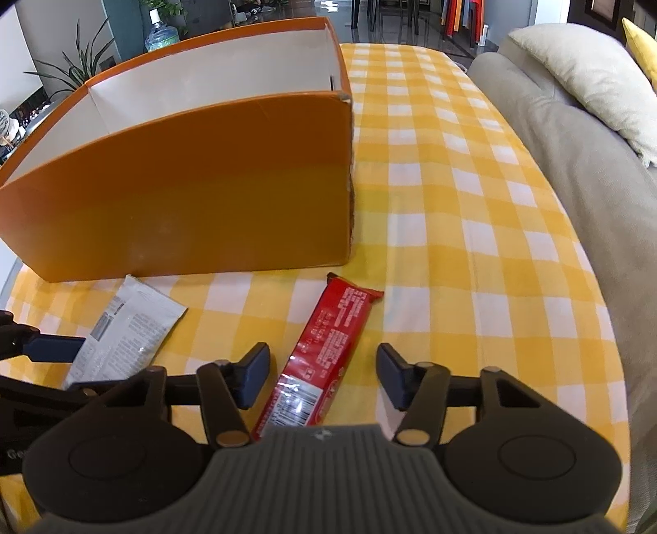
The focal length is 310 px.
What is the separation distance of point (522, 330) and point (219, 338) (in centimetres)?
18.4

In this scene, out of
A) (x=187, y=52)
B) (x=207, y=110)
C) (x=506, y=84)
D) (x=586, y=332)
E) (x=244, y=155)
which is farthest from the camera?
(x=506, y=84)

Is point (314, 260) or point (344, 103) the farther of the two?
point (314, 260)

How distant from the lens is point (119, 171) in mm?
119

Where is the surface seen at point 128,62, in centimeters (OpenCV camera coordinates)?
(-21.2, -23.2, 21.8)

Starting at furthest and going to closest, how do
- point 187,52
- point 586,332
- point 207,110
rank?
point 187,52, point 586,332, point 207,110

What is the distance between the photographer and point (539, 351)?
0.492 ft

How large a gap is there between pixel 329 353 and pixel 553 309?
0.497 ft

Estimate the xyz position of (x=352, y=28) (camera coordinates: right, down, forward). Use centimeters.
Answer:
(24.3, -222.8, 207.1)

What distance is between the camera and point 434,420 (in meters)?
0.063

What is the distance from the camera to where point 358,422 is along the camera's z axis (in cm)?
14.3

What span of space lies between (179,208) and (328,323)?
0.099 metres

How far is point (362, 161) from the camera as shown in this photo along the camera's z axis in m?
0.254

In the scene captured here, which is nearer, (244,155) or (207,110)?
(207,110)

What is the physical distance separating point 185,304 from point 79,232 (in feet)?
0.294

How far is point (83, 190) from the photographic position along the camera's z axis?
12.4 cm

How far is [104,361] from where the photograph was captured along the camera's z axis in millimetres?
154

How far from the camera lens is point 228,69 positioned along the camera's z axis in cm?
25.0

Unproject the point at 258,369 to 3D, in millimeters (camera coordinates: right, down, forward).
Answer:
(-28, 39, 126)

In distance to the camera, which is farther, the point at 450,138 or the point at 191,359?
the point at 450,138

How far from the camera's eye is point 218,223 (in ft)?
0.513

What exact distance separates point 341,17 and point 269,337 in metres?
3.605

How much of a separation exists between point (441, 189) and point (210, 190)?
0.576ft
